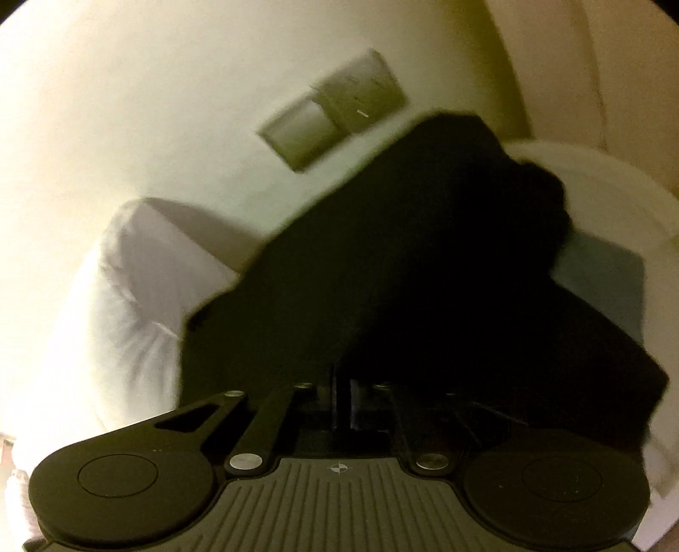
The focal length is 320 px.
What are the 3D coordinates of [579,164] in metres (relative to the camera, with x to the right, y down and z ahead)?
(0.281, -0.154, 0.271)

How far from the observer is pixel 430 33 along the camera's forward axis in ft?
0.993

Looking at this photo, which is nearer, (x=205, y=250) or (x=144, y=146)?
(x=144, y=146)

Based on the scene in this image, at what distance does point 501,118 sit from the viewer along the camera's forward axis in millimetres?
402

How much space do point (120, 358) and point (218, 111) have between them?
331 mm

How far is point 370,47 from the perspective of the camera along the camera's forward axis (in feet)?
1.017

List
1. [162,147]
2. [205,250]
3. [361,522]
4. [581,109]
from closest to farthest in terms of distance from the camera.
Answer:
1. [361,522]
2. [581,109]
3. [162,147]
4. [205,250]

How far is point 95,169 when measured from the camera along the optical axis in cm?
31.5

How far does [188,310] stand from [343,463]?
39.1 centimetres

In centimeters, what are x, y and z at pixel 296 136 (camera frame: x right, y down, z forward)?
(-6.0, -21.1, 38.0)

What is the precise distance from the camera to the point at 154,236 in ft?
1.236

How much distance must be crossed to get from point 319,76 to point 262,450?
0.408 m

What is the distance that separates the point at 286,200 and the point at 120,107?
283mm

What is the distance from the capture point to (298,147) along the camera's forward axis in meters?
0.394

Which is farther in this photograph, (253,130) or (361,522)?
(253,130)

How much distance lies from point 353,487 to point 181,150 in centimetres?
43.4

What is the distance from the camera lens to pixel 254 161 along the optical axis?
15.45 inches

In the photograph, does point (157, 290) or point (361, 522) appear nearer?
point (361, 522)

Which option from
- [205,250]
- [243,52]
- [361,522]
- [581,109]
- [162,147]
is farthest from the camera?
[205,250]

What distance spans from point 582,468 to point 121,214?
0.491 metres

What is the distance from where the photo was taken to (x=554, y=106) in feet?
0.867

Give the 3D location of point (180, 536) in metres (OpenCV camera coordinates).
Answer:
(-0.025, 0.038, 0.034)

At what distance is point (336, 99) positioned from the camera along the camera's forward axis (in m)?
0.354
